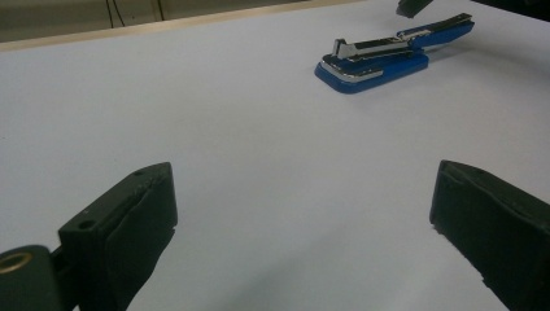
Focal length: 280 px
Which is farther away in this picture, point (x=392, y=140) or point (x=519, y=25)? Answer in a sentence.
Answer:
Point (x=519, y=25) is deeper.
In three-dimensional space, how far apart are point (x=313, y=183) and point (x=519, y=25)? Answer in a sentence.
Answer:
I get 19.6 inches.
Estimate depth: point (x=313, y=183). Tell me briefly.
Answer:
Estimated at 7.6 inches.
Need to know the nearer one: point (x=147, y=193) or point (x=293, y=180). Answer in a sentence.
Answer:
That would be point (x=147, y=193).
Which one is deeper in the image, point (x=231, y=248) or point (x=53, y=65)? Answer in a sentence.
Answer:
I think point (x=53, y=65).
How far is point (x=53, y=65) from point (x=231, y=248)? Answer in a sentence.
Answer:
That's roughly 11.2 inches.
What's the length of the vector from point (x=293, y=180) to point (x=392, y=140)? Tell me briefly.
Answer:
About 3.7 inches, straight-line.
